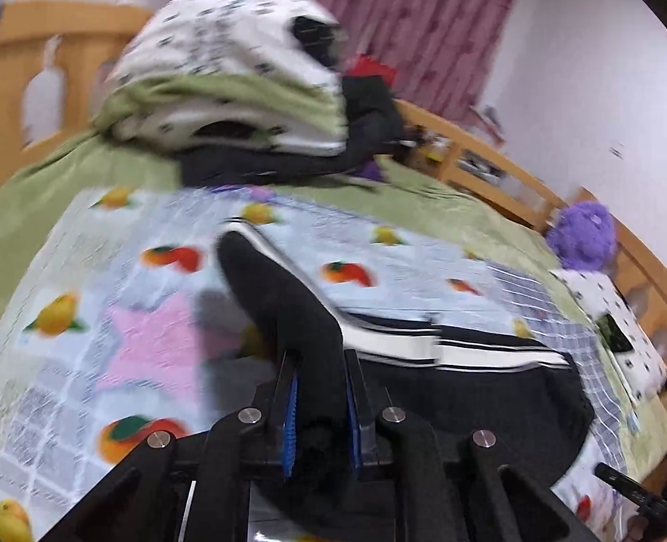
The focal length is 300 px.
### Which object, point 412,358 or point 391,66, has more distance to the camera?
point 391,66

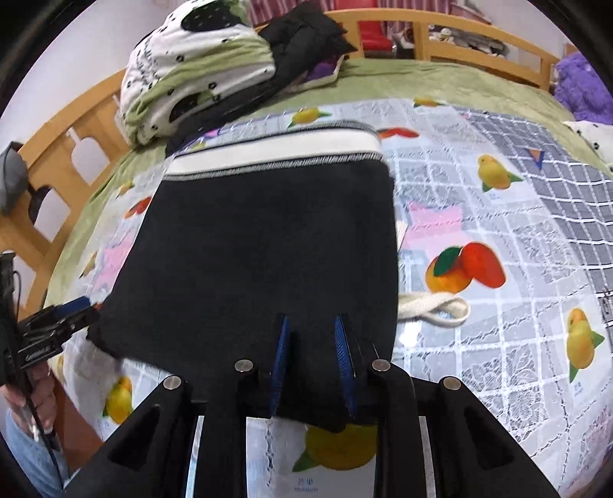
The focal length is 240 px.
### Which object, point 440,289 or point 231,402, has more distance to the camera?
point 440,289

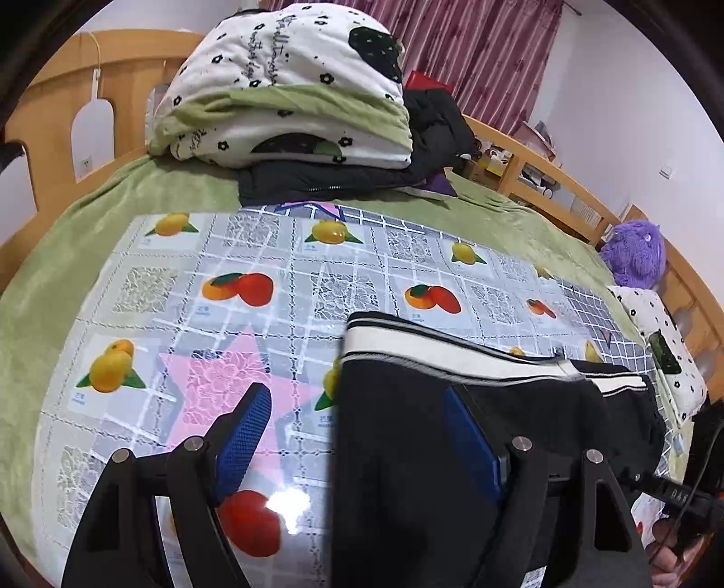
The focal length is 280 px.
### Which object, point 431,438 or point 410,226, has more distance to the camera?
point 410,226

